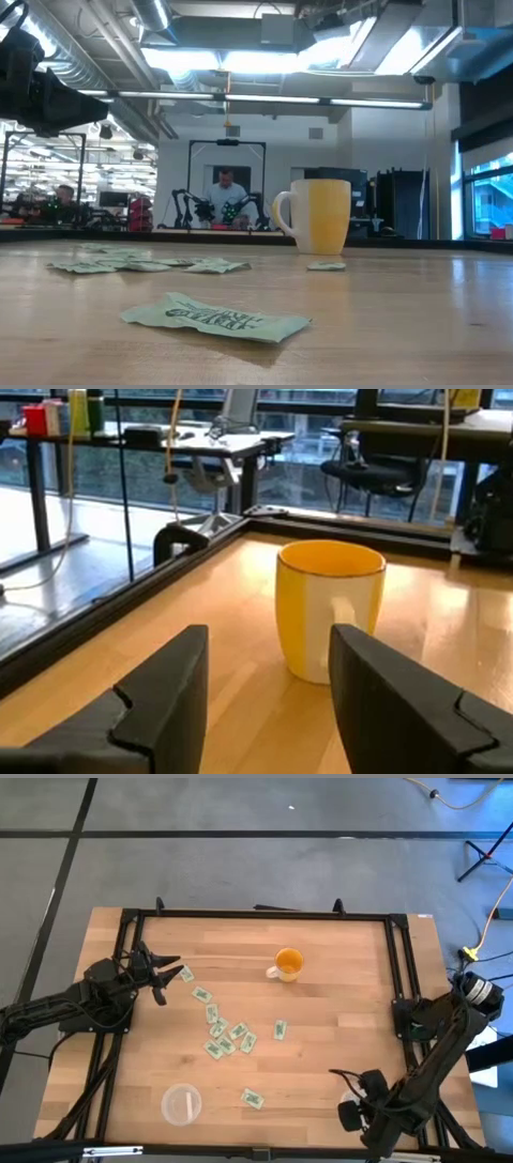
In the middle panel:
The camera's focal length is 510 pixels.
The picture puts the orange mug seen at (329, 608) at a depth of 0.387 m.
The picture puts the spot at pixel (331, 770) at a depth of 0.345 m.
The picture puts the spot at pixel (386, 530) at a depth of 0.816 m.
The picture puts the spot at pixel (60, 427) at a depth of 2.301 m.
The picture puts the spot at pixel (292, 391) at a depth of 3.090 m.
